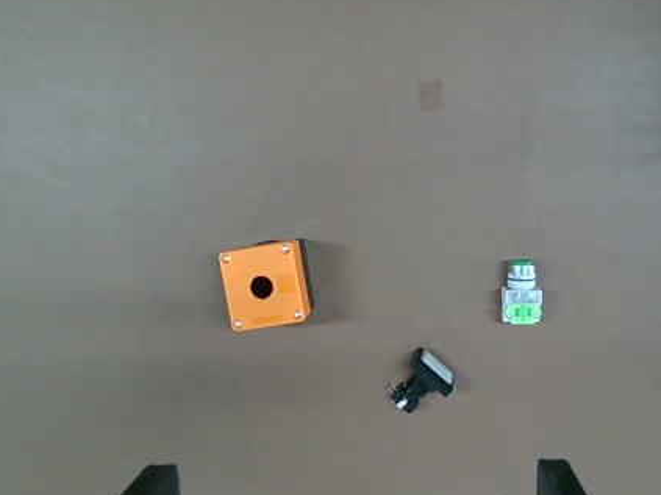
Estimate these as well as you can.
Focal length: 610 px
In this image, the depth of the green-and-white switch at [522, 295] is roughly 58.6 cm.
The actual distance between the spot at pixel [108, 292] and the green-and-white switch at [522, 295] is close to 43.1 cm.
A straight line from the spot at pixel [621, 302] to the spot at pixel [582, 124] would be 18.8 cm long.
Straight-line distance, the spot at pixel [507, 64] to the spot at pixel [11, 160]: 52.1 cm.
